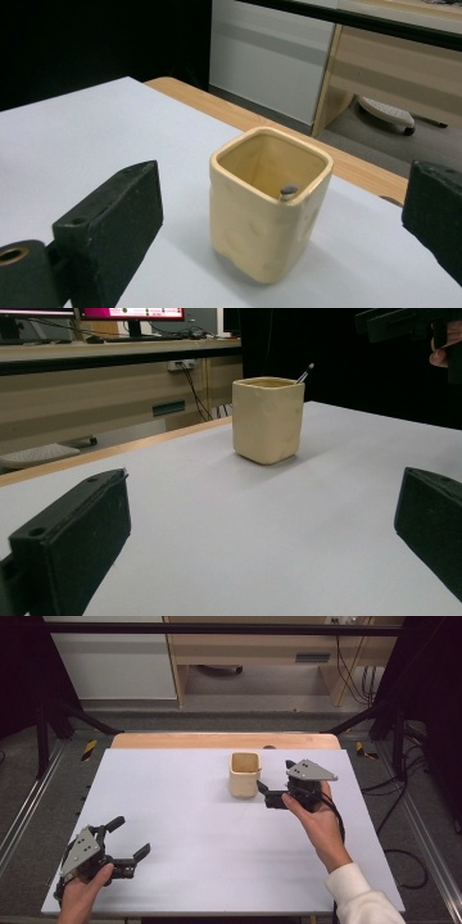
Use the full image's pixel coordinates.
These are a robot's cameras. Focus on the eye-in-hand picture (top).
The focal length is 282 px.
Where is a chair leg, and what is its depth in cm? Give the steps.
Pixel: (384, 113)
Endpoints: (360, 97), (415, 128)
Size in pixels = sqrt((415 - 360)^2 + (128 - 97)^2) = 63 px
Actual size: about 40.3 cm
Depth = focal length * actual size / size in pixels = 282 * 40.3 / 63 = 180.4 cm
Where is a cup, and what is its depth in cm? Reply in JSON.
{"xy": [269, 207], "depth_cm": 19.1}
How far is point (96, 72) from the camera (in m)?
1.14
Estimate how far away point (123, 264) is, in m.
0.06
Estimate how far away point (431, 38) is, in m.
0.84
